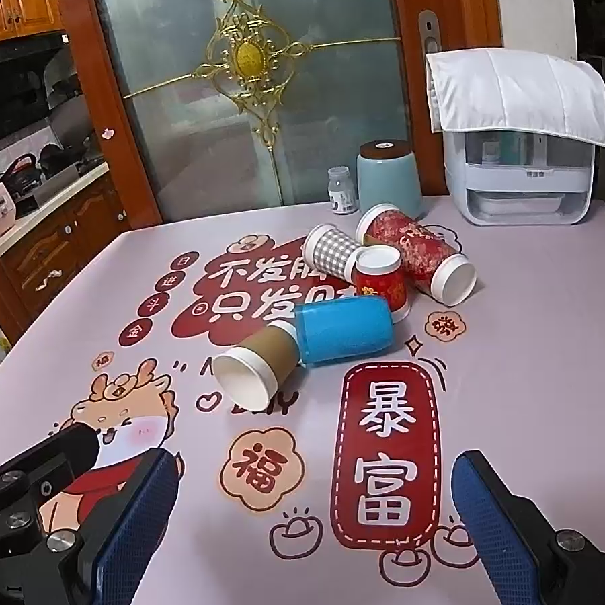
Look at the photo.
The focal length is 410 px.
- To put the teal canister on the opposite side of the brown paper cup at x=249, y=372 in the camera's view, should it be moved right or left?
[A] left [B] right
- [A]
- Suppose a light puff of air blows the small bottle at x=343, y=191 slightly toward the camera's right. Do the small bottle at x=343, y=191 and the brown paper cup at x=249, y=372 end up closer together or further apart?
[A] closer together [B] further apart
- [B]
